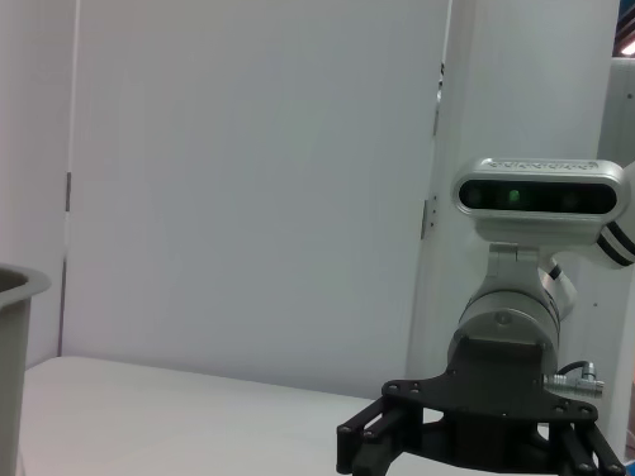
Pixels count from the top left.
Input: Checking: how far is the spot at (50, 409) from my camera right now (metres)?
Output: 0.733
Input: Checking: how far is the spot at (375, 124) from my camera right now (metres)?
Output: 0.837
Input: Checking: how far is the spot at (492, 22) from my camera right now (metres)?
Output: 0.818
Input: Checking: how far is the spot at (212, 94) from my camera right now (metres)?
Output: 0.855
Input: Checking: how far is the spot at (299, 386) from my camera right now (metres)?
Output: 0.879
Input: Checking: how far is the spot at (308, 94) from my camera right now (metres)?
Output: 0.842
